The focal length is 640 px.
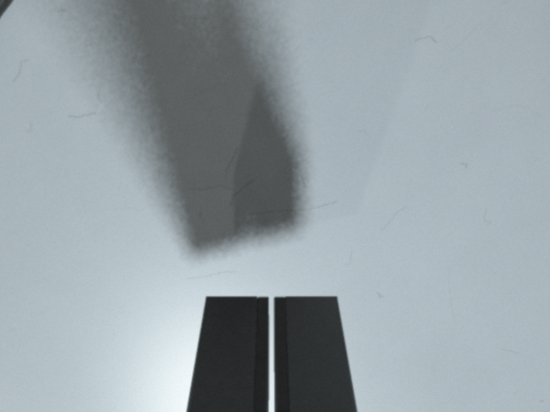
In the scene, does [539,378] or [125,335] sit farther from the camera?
[539,378]

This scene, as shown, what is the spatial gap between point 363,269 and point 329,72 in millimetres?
50

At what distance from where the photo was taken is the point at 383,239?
155 millimetres

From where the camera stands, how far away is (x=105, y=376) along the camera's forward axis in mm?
154

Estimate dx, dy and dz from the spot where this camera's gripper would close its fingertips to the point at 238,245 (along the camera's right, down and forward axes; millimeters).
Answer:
(-8, -17, 14)

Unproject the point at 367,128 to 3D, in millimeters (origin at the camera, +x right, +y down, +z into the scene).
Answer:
(20, -17, 143)

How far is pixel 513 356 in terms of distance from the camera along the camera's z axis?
0.178 metres

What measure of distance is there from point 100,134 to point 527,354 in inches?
5.05

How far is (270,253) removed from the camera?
150 millimetres

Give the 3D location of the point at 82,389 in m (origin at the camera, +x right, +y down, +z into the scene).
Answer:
(-0.047, 0.044, 0.154)

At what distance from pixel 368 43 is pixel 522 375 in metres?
0.106

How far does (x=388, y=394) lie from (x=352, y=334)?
0.024 meters

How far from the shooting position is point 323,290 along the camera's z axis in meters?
0.157

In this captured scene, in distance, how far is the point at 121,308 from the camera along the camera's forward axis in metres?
0.148

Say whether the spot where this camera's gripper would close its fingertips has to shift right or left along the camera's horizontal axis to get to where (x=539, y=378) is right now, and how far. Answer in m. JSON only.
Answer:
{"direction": "right", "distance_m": 0.075}

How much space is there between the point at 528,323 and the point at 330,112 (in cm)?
8.4

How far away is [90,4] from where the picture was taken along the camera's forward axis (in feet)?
0.399

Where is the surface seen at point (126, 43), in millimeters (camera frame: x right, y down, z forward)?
(-29, -32, 126)

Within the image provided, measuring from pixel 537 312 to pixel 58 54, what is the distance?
0.136 meters

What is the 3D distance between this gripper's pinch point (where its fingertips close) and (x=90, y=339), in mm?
45

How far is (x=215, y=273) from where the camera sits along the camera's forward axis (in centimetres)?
14.9

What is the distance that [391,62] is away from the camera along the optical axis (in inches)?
5.44
